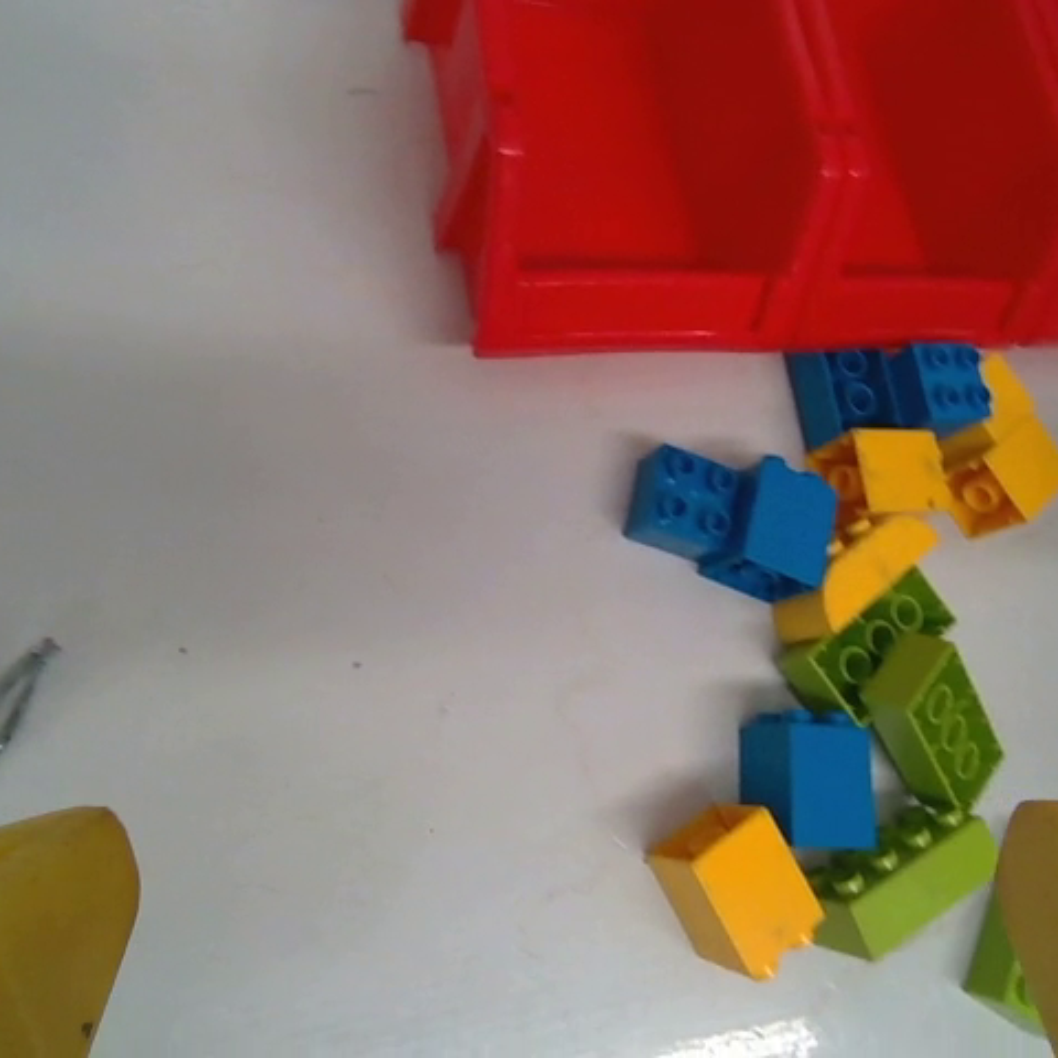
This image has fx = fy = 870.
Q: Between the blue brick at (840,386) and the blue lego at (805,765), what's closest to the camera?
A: the blue lego
